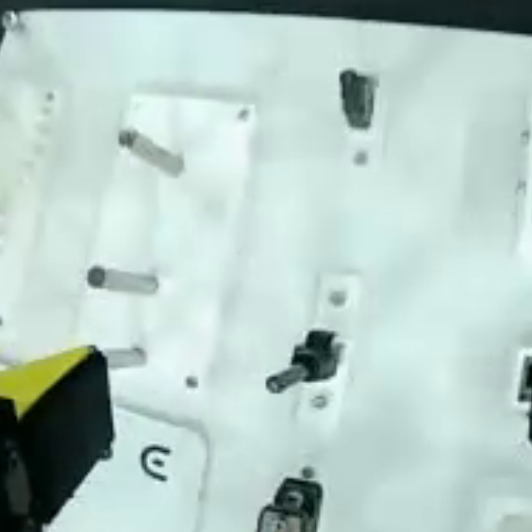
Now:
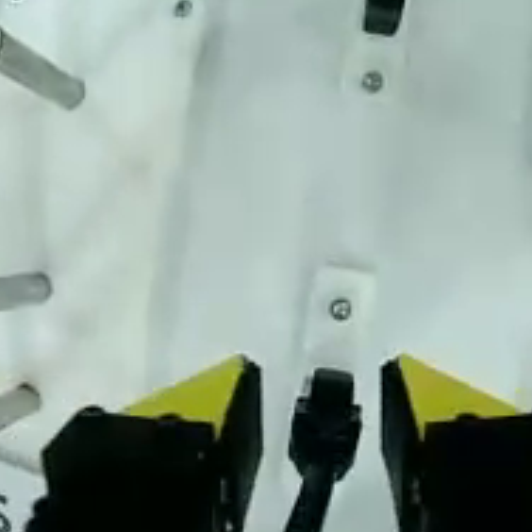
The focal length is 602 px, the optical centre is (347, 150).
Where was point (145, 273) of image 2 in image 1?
[219, 276]
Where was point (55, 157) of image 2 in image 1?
[163, 206]
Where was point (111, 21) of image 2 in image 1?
[199, 121]
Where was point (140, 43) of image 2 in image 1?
[218, 135]
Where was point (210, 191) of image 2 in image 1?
[262, 226]
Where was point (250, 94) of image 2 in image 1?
[287, 167]
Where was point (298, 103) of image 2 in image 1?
[316, 171]
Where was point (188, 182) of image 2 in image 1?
[248, 221]
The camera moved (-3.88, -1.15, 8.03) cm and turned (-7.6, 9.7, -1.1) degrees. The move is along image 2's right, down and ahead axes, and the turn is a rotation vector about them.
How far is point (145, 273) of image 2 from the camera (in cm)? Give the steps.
Match in image 1: (219, 276)
Lens distortion: too large to triangulate
Depth ≈ 13.5 cm
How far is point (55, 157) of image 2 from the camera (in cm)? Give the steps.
Match in image 1: (163, 206)
Lens distortion: too large to triangulate
Depth ≈ 13.9 cm
